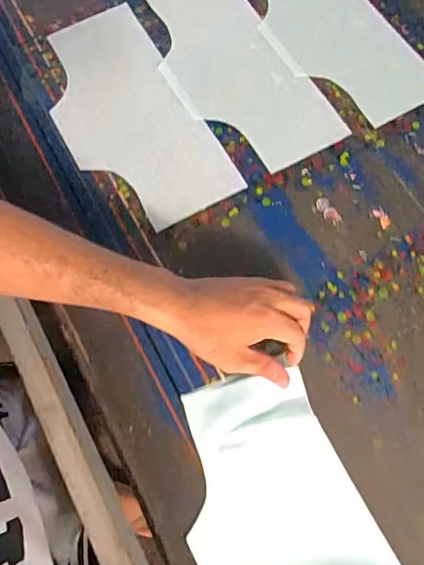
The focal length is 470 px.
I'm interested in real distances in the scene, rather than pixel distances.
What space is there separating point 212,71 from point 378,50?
238 millimetres

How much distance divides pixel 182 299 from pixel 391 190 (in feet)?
1.021

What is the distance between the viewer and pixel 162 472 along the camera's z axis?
1.600 ft

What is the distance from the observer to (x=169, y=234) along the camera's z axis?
546 mm

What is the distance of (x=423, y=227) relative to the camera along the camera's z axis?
56.5 cm

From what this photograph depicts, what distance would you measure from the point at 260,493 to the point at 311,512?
5.0 cm

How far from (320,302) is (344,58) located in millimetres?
351

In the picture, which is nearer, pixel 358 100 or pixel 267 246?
pixel 267 246

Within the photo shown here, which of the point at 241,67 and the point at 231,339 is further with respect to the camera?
the point at 241,67

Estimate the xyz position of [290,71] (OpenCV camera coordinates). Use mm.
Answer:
(106, -282, 620)

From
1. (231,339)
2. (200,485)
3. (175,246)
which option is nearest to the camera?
(231,339)

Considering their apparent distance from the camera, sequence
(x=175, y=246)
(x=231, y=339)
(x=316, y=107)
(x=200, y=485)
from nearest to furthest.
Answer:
(x=231, y=339) < (x=200, y=485) < (x=175, y=246) < (x=316, y=107)

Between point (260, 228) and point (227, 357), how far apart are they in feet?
0.595

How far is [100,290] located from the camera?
41.5 centimetres

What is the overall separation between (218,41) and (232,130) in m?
0.141

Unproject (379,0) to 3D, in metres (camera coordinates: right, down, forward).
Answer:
(0.243, -0.410, 0.669)

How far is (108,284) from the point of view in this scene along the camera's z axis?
415 mm

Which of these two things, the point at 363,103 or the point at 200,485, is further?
the point at 363,103

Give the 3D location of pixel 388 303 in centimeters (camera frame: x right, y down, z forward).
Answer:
(19.8, 2.3, 53.7)

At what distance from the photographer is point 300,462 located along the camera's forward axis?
48.0 centimetres

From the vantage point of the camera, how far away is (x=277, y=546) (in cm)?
46.4

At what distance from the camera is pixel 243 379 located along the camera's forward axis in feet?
1.645

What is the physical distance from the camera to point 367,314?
0.533 metres
